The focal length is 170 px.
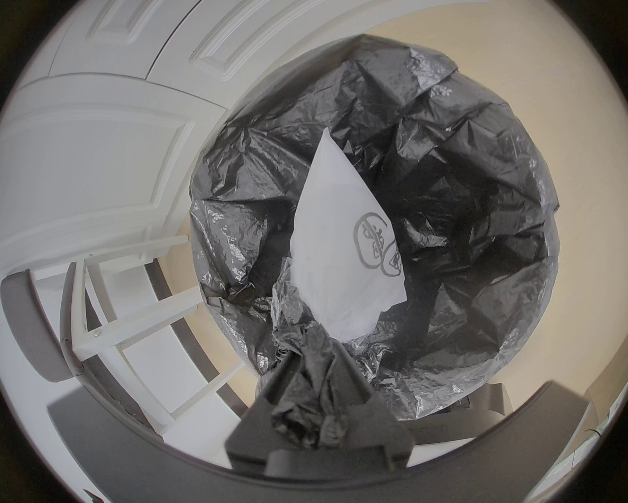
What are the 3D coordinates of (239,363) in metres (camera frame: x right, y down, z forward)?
(-0.252, 0.376, 0.480)

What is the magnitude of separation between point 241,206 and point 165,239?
61.6 centimetres

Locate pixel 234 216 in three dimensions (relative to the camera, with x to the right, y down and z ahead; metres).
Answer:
(-0.053, -0.024, 0.106)

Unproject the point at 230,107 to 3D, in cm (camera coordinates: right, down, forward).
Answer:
(-17.3, -29.9, 26.2)

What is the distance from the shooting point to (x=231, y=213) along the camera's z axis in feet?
0.345

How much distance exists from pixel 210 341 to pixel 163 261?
0.516 meters

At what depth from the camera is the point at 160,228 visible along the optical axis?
1.569 feet

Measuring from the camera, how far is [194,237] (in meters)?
0.109

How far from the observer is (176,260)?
663 mm

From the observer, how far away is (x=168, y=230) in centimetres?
53.0

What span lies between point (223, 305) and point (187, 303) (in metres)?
0.230

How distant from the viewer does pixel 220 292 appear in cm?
11.8

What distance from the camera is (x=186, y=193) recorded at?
0.432 metres

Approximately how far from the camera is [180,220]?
54.2cm

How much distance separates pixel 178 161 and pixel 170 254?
0.580m

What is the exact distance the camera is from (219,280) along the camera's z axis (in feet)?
0.385
